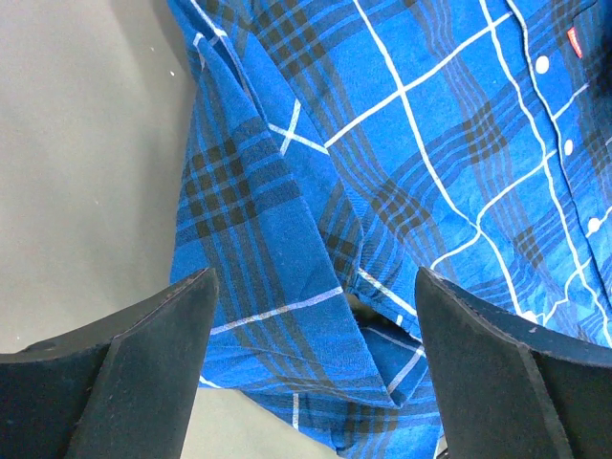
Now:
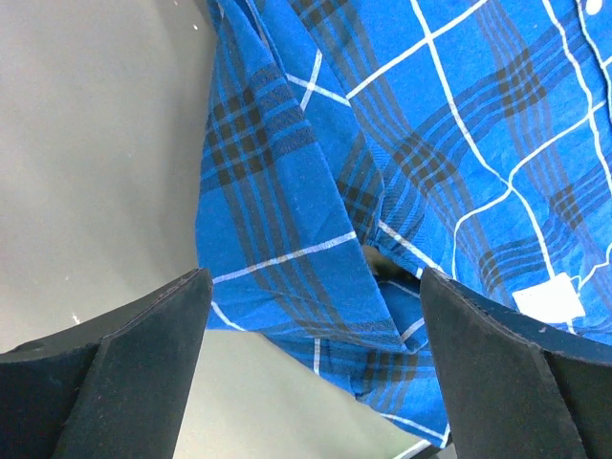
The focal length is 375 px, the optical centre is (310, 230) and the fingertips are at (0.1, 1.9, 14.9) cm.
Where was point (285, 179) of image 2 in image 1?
[269, 233]
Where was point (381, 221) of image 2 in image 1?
[360, 268]
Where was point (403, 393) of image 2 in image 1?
[385, 444]
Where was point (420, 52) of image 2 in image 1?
[393, 103]
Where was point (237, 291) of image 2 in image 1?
[216, 348]
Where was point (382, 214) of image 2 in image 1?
[362, 261]
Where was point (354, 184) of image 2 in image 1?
[333, 232]
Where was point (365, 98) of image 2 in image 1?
[343, 147]
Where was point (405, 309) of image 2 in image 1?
[387, 358]
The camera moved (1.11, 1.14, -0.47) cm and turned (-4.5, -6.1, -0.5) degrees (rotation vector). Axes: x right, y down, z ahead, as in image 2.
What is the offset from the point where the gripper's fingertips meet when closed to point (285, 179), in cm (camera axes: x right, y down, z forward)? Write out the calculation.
In image 1: (269, 233)
Lens distortion: small
With the camera's turn undone = (269, 233) rotated by (4.5, 6.1, 0.5) degrees = (309, 203)
Shift in x = 309 - 285 = 24 px
Pixels from centre = 309 - 310 = -1 px
Depth = (focal length * move right - pixels from centre * move ahead) / shift = (375 * 1.11 - (-1) * (-0.47)) / 24 = (416.25 - 0.47) / 24 = 415.78 / 24 = 17.3 cm
Right of the camera = (x - centre x) * depth / focal length = (285 - 310) * 17.3 / 375 = -1.2 cm
Down from the camera = (y - centre y) * depth / focal length = (179 - 230) * 17.3 / 375 = -2.4 cm
From the fingertips = (right, down, depth) - fingertips = (-1.2, -2.4, 17.3) - (0.1, 1.9, 14.9) = (-1.3, -4.3, 2.4) cm
Between the fingers? no
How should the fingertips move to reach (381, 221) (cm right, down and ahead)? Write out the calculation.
In image 1: (360, 268)
Lens distortion: small
With the camera's turn undone = (360, 268) rotated by (4.5, 6.1, 0.5) degrees = (401, 239)
Shift in x = 401 - 381 = 20 px
Pixels from centre = 401 - 310 = 91 px
Depth = (focal length * move right - pixels from centre * move ahead) / shift = (375 * 1.11 - 91 * (-0.47)) / 20 = (416.25 - (-42.77)) / 20 = 459.02 / 20 = 23.0 cm
Right of the camera = (x - centre x) * depth / focal length = (381 - 310) * 23.0 / 375 = 4.4 cm
Down from the camera = (y - centre y) * depth / focal length = (221 - 230) * 23.0 / 375 = -0.6 cm
From the fingertips = (right, down, depth) - fingertips = (4.4, -0.6, 23.0) - (0.1, 1.9, 14.9) = (4.3, -2.5, 8.1) cm
Between the fingers? no
